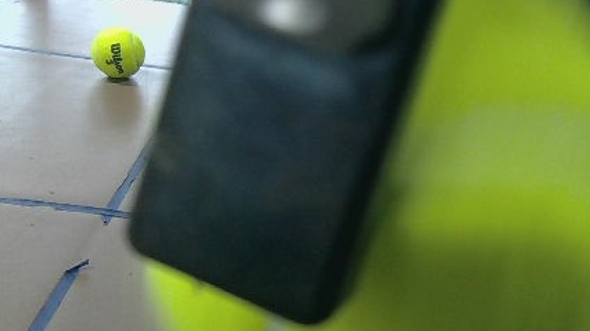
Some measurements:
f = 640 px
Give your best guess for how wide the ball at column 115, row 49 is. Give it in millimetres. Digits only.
67

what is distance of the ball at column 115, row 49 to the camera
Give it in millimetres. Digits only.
827

